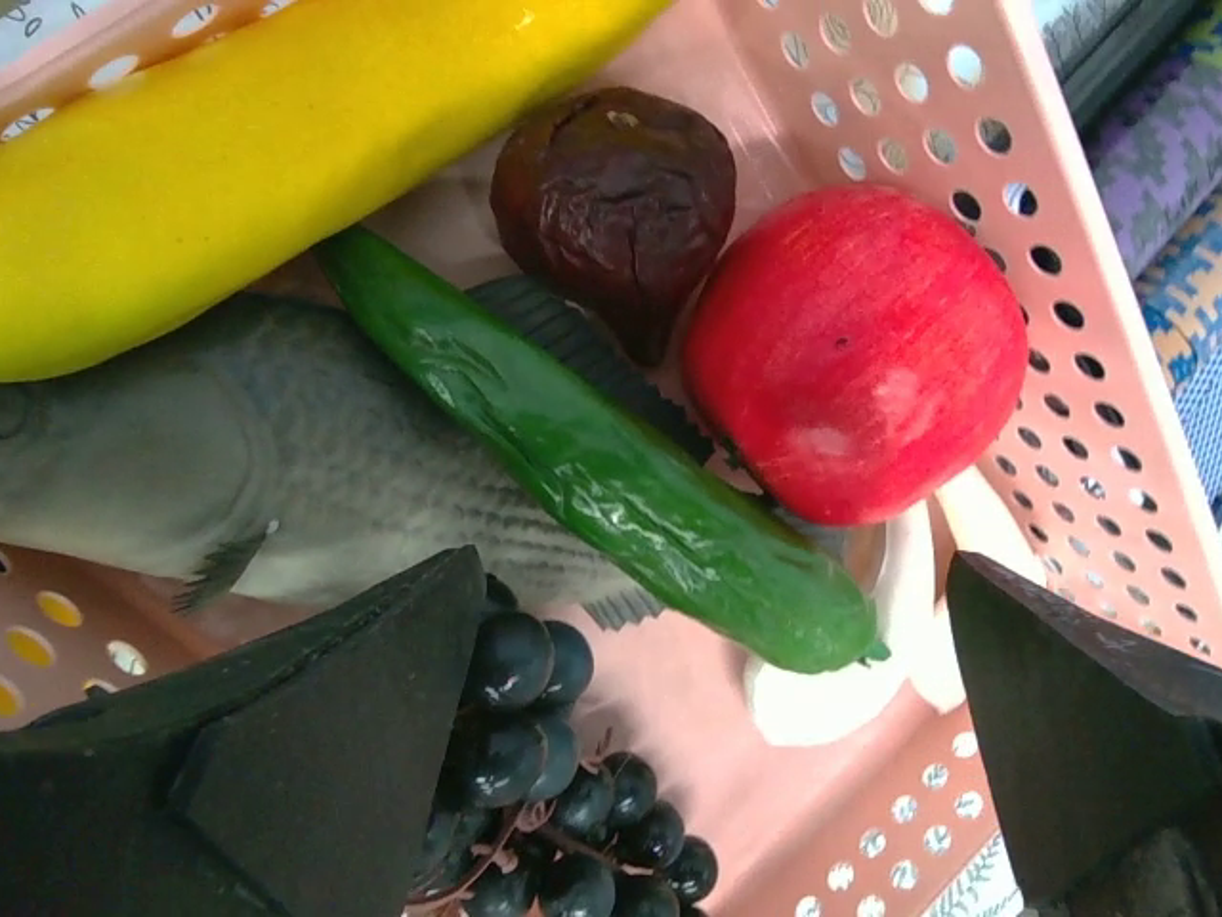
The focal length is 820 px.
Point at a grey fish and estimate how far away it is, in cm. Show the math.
Pixel: (243, 463)
Opposite edges: (283, 300), (283, 600)
Span in pixels = 600 − 300 = 300 px
True span ≈ 5.6 cm
Distance from the camera = focal length × true span ÷ span in pixels = 820 × 5.6 ÷ 300 = 15.3 cm
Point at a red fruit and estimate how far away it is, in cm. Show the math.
Pixel: (856, 344)
Opposite edges: (756, 226), (957, 470)
Span in pixels = √((957 − 756)² + (470 − 226)²) = 316 px
True span ≈ 6.9 cm
Distance from the camera = focal length × true span ÷ span in pixels = 820 × 6.9 ÷ 316 = 17.9 cm
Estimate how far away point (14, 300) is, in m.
0.114
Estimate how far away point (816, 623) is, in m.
0.183
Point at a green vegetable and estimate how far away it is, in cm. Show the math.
Pixel: (686, 533)
Opposite edges: (330, 281), (858, 658)
Span in pixels = √((858 − 330)² + (658 − 281)²) = 649 px
True span ≈ 13.8 cm
Distance from the camera = focal length × true span ÷ span in pixels = 820 × 13.8 ÷ 649 = 17.4 cm
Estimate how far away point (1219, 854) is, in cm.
6.9
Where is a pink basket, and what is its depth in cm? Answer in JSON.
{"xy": [862, 90], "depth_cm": 18.1}
